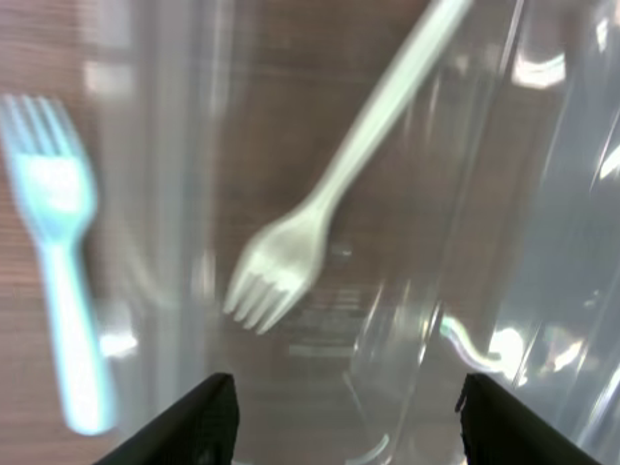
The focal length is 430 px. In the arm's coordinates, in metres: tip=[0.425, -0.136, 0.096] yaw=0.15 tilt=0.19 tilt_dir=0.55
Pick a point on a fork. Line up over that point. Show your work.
Fork: pixel (278, 268)
Spot straight below the gripper: (310, 229)
Offset right in the image ≈ -0.015 m
Offset up in the image ≈ -0.018 m
Image right, in the arm's axes = (cos(yaw), sin(yaw)) = (cos(0.15), sin(0.15)) = (0.989, 0.149)
Image up, in the arm's axes = (-sin(yaw), cos(yaw)) = (-0.149, 0.989)
Move = offset right × image right + offset up × image up = -0.015 × (0.989, 0.149) + (-0.018) × (-0.149, 0.989) = (-0.012, -0.020) m
Goal = tip + move = (0.425, -0.136) + (-0.012, -0.020) = (0.413, -0.156) m
Length of the move = √((-0.012)² + (-0.020)²) = 0.023 m
Lined up before moving (within 0.02 m)? 0.023 ≥ 0.02, so no
